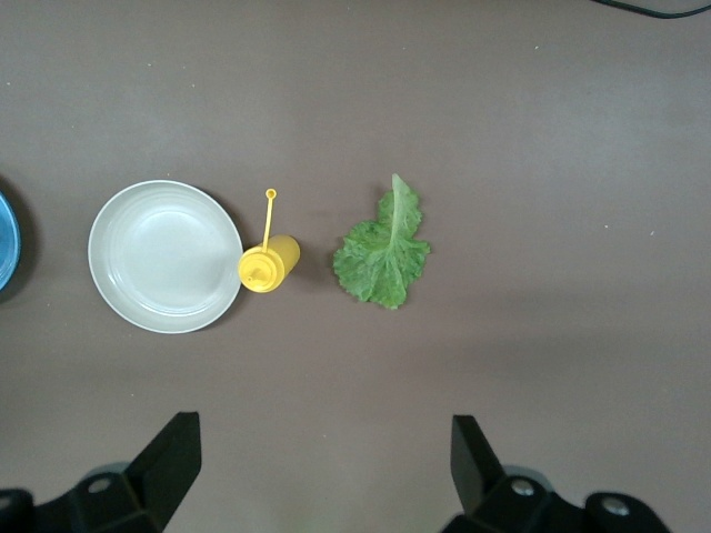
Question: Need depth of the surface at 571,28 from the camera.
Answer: Roughly 529 millimetres.

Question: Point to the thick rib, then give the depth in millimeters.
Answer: 393,229, 541 millimetres

